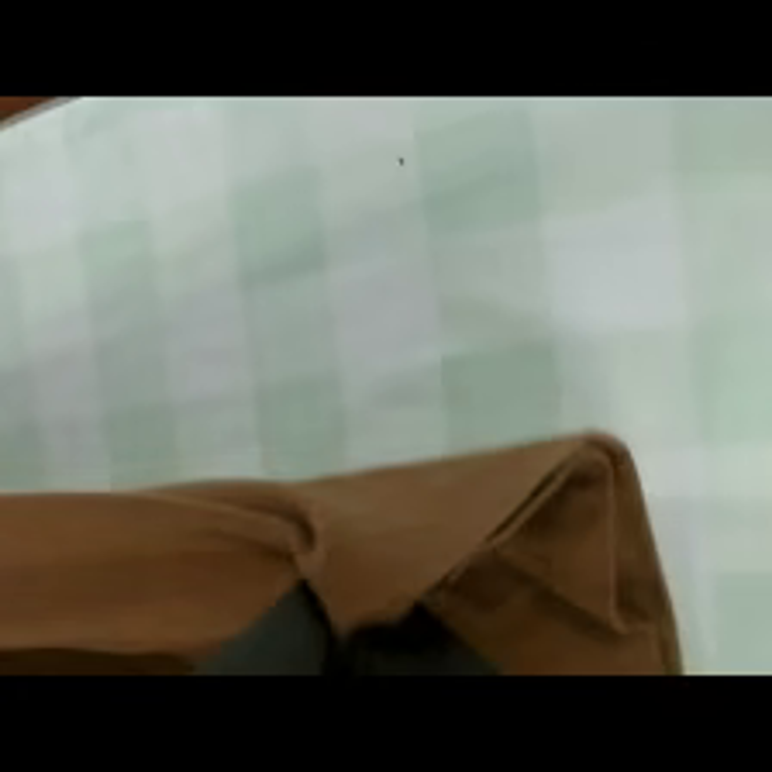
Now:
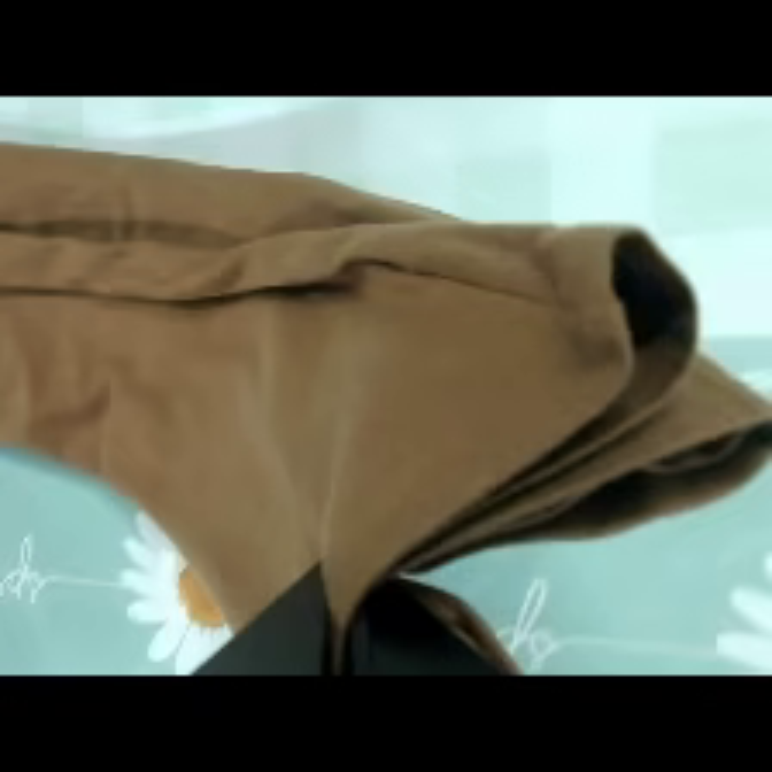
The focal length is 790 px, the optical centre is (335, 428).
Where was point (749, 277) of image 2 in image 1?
out of view
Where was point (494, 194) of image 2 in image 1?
out of view
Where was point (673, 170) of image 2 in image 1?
out of view
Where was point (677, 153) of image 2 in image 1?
out of view
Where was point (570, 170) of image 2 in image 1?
out of view
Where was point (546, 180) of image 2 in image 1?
out of view
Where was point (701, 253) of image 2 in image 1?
out of view
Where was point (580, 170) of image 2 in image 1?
out of view
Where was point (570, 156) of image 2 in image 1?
out of view
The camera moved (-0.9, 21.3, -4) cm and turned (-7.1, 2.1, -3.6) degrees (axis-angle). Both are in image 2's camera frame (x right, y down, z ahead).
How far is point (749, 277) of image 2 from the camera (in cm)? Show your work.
In image 1: out of view, so can't triangulate
Estimated depth: about 29.7 cm
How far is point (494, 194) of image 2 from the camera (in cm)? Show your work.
In image 1: out of view, so can't triangulate
Estimated depth: about 33.2 cm
